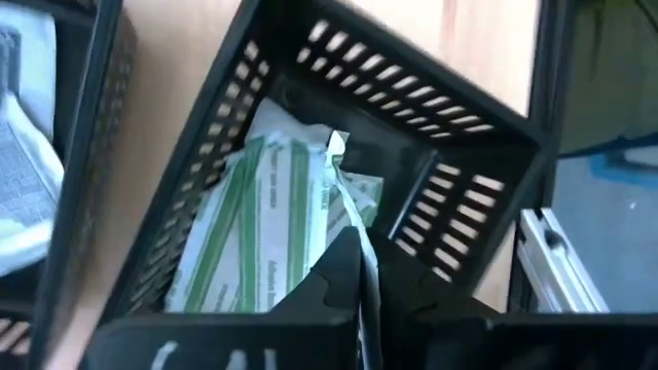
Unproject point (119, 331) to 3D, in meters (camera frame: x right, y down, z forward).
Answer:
(-0.022, 0.015, 0.034)

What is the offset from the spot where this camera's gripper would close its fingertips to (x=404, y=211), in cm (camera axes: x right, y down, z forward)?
(2.7, -0.7, 5.9)

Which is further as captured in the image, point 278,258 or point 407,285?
point 278,258

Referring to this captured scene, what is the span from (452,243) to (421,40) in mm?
94

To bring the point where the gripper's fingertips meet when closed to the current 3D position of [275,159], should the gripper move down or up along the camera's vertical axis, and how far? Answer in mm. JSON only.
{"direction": "up", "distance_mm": 31}

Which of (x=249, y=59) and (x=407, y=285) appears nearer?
(x=407, y=285)

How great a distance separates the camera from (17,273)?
14.0cm

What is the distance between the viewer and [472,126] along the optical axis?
0.127m

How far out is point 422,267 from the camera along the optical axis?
7.7 cm

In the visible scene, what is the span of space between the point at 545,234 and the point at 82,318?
0.763 feet

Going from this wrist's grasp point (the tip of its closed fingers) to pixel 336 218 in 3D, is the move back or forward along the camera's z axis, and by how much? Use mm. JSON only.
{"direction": "forward", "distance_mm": 33}

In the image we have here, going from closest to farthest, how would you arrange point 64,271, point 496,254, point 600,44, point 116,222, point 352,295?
1. point 352,295
2. point 64,271
3. point 496,254
4. point 116,222
5. point 600,44

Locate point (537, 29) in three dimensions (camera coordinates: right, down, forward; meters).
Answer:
(0.104, -0.080, 0.166)

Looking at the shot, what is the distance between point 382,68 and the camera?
115 mm

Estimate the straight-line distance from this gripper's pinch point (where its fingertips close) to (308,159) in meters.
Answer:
0.048

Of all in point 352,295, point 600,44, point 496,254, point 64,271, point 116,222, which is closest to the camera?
point 352,295

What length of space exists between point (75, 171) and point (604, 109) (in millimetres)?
249

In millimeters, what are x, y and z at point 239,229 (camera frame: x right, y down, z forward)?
(-39, 18, 140)

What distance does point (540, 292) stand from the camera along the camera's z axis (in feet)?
0.560

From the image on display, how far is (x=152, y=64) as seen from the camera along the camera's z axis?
13.6 centimetres

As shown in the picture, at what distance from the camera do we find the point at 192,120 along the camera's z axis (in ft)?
0.309

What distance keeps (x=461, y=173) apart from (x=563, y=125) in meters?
0.085

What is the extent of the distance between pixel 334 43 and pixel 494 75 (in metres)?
0.098

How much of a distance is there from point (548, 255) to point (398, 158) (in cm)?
9.2

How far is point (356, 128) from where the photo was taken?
0.514 feet

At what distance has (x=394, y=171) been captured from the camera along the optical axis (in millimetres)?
164

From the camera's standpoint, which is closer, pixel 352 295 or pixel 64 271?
pixel 352 295
